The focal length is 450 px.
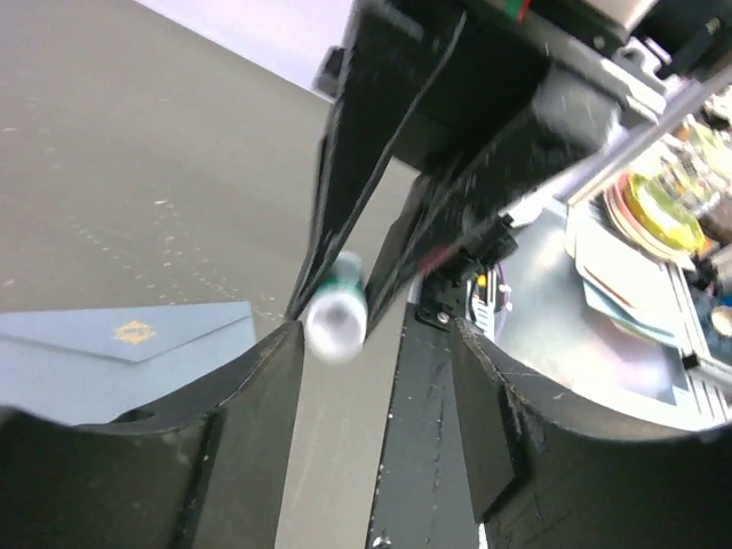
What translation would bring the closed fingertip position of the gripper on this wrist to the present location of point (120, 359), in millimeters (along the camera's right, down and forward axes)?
(-223, 56, 242)

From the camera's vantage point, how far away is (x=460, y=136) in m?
0.142

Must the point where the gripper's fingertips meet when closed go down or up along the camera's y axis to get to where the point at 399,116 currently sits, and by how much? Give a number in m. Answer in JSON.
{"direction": "up", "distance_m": 0.059}

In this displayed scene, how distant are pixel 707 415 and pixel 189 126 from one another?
879 millimetres

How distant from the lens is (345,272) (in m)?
0.155

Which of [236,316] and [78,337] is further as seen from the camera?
[236,316]

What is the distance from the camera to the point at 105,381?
0.378 m

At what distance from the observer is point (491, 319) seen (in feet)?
2.003

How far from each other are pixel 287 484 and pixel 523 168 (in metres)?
0.373

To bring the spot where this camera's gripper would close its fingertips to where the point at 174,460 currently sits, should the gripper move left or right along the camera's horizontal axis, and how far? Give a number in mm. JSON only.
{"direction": "left", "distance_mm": 27}

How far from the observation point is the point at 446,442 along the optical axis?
1.581 feet

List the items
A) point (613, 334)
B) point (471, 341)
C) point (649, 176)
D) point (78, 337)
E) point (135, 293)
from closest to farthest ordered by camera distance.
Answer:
point (471, 341)
point (78, 337)
point (135, 293)
point (613, 334)
point (649, 176)

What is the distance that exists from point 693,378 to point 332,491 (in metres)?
0.658

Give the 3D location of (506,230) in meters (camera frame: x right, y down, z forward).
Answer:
(0.146, -0.049, 0.486)

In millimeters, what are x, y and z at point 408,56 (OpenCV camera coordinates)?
(8, -48, 98)

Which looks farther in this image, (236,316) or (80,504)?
(236,316)

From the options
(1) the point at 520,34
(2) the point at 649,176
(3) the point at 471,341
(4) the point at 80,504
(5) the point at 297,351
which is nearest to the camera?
(4) the point at 80,504

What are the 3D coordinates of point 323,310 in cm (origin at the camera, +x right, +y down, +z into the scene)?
(-1.5, 1.1, 13.7)

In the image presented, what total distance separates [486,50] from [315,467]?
15.59 inches

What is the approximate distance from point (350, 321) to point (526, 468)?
75mm

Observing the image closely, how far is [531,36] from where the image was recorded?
0.319ft

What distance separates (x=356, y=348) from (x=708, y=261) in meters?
1.069

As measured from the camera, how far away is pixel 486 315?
2.010 feet

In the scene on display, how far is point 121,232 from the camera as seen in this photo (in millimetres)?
455

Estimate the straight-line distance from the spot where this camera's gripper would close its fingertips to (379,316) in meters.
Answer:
0.013

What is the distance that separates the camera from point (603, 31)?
10.3 cm

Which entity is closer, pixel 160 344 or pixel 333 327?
pixel 333 327
